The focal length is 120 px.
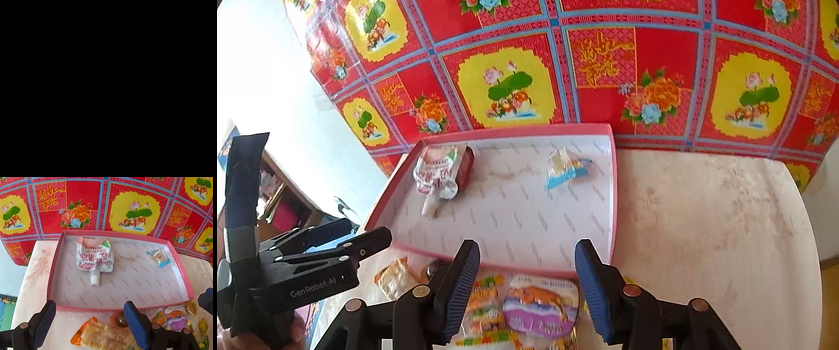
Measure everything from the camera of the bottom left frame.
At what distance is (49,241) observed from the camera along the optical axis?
259 millimetres

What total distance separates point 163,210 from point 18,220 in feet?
1.105

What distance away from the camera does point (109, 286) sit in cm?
20.6

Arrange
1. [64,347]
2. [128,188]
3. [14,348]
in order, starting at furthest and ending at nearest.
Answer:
[128,188] > [64,347] > [14,348]

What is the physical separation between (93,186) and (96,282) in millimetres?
177

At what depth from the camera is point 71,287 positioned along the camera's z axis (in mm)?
191

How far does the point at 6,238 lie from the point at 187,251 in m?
0.560

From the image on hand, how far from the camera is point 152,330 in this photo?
0.069 metres

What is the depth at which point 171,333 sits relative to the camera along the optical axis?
66mm

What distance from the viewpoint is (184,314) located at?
177 mm

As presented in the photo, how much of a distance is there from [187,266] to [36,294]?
391 millimetres

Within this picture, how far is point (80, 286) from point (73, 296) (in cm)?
2.1

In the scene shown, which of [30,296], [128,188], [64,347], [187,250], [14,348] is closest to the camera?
[14,348]

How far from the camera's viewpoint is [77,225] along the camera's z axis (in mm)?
246

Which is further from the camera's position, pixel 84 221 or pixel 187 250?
pixel 187 250

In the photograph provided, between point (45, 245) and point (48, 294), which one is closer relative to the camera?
point (48, 294)

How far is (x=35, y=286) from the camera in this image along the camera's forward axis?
176 millimetres

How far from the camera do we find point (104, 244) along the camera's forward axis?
0.223 meters

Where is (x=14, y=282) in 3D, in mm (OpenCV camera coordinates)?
(-430, 87, 418)

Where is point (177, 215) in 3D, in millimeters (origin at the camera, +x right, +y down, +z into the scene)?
(178, -118, 230)

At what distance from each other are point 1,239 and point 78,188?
0.857 feet

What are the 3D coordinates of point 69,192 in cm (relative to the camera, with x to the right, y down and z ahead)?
(-6.4, -13.9, 18.5)

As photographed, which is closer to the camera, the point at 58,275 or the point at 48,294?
the point at 48,294
